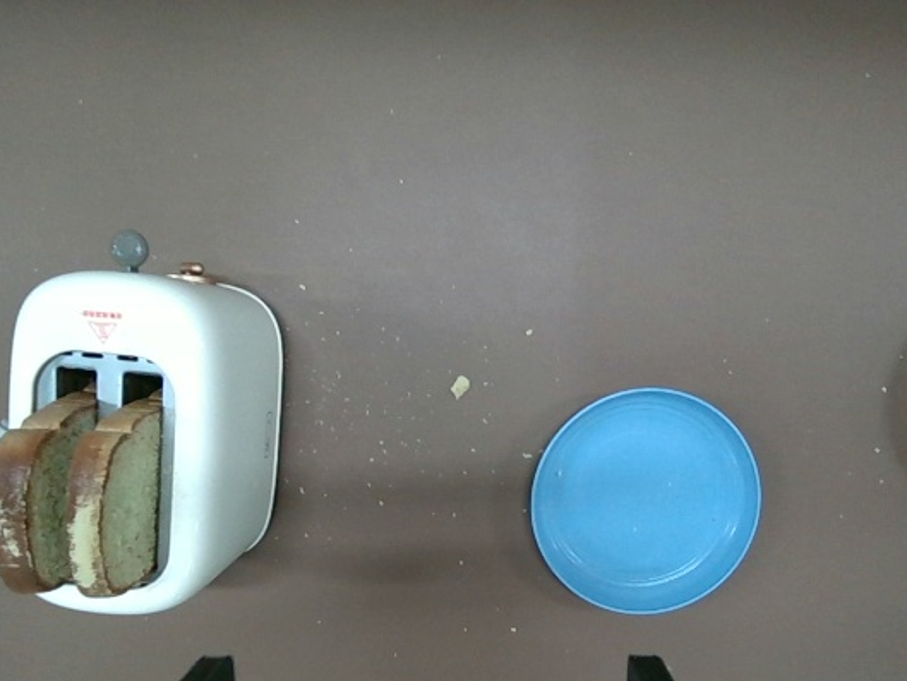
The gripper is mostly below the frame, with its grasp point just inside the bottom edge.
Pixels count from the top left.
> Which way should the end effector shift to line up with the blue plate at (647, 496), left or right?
right
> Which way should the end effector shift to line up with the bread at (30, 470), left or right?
left
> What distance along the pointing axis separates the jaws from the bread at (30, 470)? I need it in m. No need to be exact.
roughly 0.19 metres
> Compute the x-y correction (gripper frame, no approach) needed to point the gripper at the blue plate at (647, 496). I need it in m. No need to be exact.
right: 0.16 metres and down: 0.04 metres
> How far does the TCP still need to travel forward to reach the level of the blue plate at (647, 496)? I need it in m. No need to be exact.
roughly 0.42 metres
